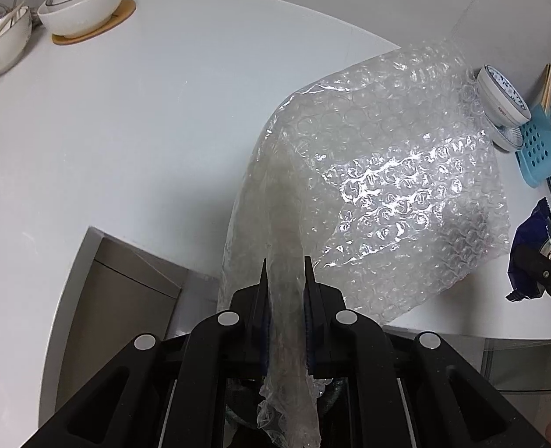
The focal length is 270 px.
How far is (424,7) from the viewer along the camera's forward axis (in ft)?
0.901

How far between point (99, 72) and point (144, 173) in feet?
0.568

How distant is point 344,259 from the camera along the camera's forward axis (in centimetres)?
15.6

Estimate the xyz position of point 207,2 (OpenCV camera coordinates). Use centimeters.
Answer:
(-11.4, -35.1, 31.4)

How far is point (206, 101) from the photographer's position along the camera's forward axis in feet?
0.779

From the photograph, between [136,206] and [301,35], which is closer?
[136,206]

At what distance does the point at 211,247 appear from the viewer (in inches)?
7.57

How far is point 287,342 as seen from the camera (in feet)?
0.300

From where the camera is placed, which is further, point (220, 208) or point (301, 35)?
point (301, 35)

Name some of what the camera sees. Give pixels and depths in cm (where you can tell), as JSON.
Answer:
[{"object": "bubble wrap", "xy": [384, 179], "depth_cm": 15.6}, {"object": "white table", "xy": [135, 114], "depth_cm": 22.0}, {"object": "cookie wrapper", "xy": [533, 232]}]

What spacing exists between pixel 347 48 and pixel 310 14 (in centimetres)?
10.5

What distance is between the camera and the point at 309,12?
1.121ft

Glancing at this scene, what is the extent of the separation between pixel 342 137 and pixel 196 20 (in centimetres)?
30.8

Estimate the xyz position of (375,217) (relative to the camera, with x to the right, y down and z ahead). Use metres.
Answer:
(0.061, -0.004, 0.158)

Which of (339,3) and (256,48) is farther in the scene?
(339,3)

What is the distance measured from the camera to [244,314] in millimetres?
86

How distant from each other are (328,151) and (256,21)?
0.292m

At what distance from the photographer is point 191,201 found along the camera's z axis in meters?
0.201
